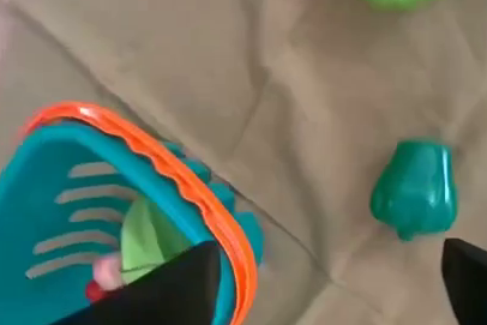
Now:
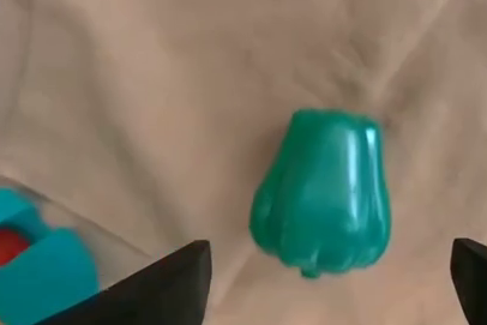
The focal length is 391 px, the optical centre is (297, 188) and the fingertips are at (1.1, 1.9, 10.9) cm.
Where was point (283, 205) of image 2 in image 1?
[389, 193]
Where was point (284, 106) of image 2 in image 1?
[394, 139]
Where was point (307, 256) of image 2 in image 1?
[402, 220]
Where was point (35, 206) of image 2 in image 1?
[234, 197]
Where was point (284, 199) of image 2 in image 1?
[391, 187]
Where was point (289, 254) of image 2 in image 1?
[392, 220]
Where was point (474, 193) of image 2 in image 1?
out of view
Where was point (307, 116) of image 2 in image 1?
[406, 144]
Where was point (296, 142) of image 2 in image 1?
[400, 155]
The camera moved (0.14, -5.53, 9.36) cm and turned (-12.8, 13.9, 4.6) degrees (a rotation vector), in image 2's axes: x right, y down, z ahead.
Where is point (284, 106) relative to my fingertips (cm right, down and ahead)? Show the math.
In image 1: (394, 139)
Lens distortion: small
Without the rotation = (394, 139) rotated by (12.8, -13.9, -4.6) degrees = (292, 45)
Shift in y = 45 - 106 = -61 px
Pixels from centre = 45 - 188 = -143 px
Depth = (focal length * move down - pixels from centre * move ahead) / shift = (391 * (-5.53) - (-143) * 9.36) / (-61) = (-2162.23 - (-1338.48)) / (-61) = -823.75 / (-61) = 13.5 cm
Right of the camera = (x - centre x) * depth / focal length = (284 - 297) * 13.5 / 391 = -0.4 cm
Down from the camera = (y - centre y) * depth / focal length = (106 - 188) * 13.5 / 391 = -2.8 cm
Offset = (right, down, depth) - fingertips = (-0.4, -2.8, 13.5) - (1.1, 1.9, 10.9) = (-1.5, -4.7, 2.6) cm
Would closing now pinch that exact spot? no
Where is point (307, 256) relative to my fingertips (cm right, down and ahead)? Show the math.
In image 1: (402, 220)
Lens distortion: small
Without the rotation = (402, 220) rotated by (12.8, -13.9, -4.6) degrees = (304, 128)
Shift in y = 128 - 256 = -128 px
Pixels from centre = 128 - 188 = -60 px
Depth = (focal length * move down - pixels from centre * move ahead) / shift = (391 * (-5.53) - (-60) * 9.36) / (-128) = (-2162.23 - (-561.6)) / (-128) = -1600.63 / (-128) = 12.5 cm
Right of the camera = (x - centre x) * depth / focal length = (307 - 297) * 12.5 / 391 = 0.3 cm
Down from the camera = (y - centre y) * depth / focal length = (256 - 188) * 12.5 / 391 = 2.2 cm
Offset = (right, down, depth) - fingertips = (0.3, 2.2, 12.5) - (1.1, 1.9, 10.9) = (-0.8, 0.3, 1.6) cm
Would closing now pinch that exact spot? maybe
